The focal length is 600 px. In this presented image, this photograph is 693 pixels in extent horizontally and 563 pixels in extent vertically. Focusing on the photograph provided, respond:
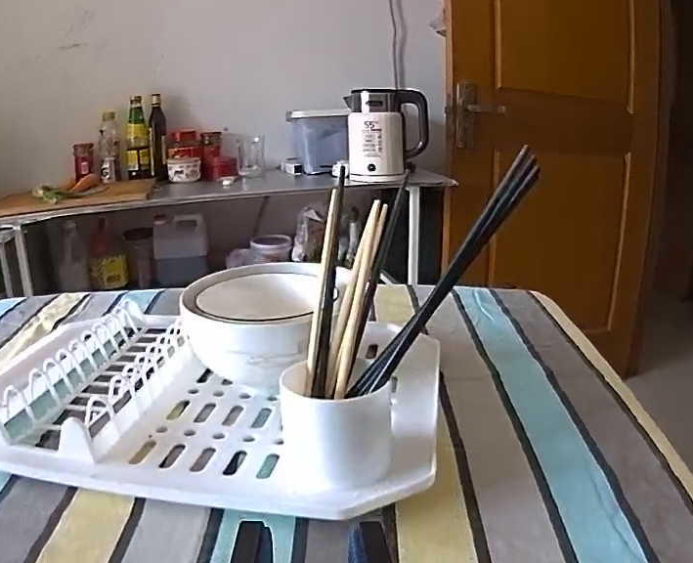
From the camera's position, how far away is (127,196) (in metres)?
1.375

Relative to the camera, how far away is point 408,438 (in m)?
0.394

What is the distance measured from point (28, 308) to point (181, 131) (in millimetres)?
1155

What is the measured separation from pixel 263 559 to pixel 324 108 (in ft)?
6.104

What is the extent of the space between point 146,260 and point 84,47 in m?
0.709

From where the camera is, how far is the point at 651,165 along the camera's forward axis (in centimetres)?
181.4

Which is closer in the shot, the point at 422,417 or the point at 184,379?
the point at 422,417

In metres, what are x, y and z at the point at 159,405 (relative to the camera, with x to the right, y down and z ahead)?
(-0.148, 0.095, 0.453)

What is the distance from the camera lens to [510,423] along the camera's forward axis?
439mm

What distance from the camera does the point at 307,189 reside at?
1.474 m

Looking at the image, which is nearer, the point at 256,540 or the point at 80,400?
the point at 256,540

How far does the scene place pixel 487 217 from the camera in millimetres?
336

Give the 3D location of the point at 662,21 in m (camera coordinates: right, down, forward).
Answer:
(1.046, -0.912, 1.681)

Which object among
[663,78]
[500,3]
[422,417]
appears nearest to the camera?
[422,417]

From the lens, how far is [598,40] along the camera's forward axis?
164.0 centimetres

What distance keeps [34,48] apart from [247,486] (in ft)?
5.774

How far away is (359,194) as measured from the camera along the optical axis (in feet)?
6.055

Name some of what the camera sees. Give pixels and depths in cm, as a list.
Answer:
- white drying rack (113, 461): 37.1 cm
- white cup (336, 434): 33.3 cm
